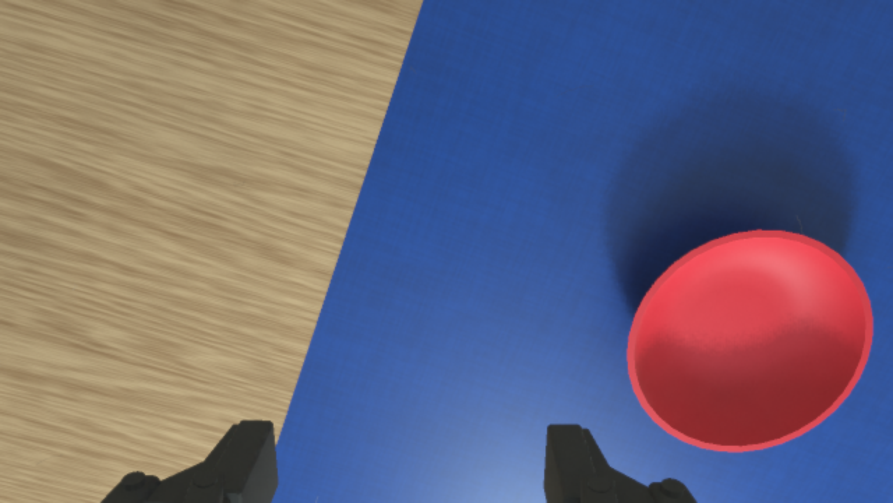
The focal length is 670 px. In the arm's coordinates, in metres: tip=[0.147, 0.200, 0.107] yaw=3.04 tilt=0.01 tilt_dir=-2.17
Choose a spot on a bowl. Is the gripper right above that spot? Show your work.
Bowl: pixel (749, 340)
Where the gripper would land: (428, 268)
Offset right in the picture ≈ 0.146 m
Offset up in the picture ≈ -0.032 m
Picture right, in the arm's axes = (cos(yaw), sin(yaw)) = (cos(3.04), sin(3.04)) = (-0.995, 0.101)
Picture up, in the arm's axes = (-sin(yaw), cos(yaw)) = (-0.101, -0.995)
Move = offset right * picture right + offset up * picture up = 0.146 * (-0.995, 0.101) + (-0.032) * (-0.101, -0.995) = (-0.142, 0.047) m
New position = tip + move = (0.147, 0.200) + (-0.142, 0.047) = (0.005, 0.247) m
Length of the move = sqrt((-0.142)^2 + 0.047^2) = 0.150 m
Lined up (within 0.02 m)? 0.150 >= 0.02, so no
